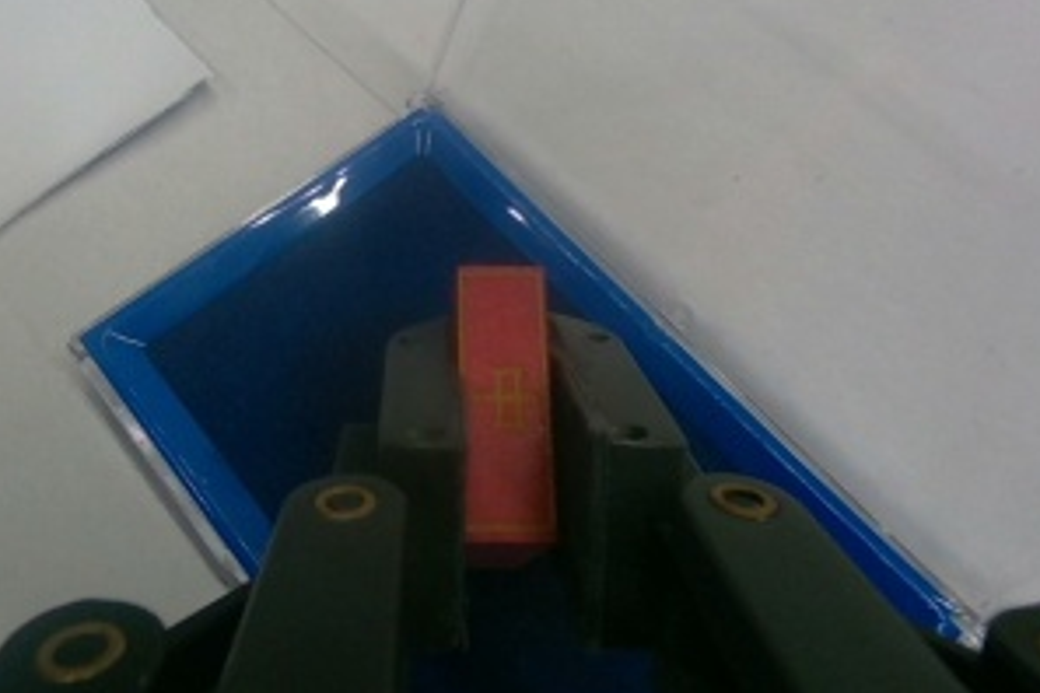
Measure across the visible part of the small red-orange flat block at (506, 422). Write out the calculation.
Physical size ≈ 3.7 cm
Edge pixels: (498, 269), (514, 559)
Size in pixels = √((514 - 498)² + (559 - 269)²) = 290 px
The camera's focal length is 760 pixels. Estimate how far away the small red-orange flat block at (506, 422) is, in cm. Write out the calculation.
Depth = focal length · physical size / size in pixels = 760 · 3.7 / 290 = 9.7 cm
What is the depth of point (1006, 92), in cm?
18.1
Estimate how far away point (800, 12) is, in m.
0.190
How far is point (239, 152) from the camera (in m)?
0.172
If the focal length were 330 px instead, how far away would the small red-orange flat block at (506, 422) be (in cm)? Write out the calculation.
Depth = focal length · physical size / size in pixels = 330 · 3.7 / 290 = 4.2 cm
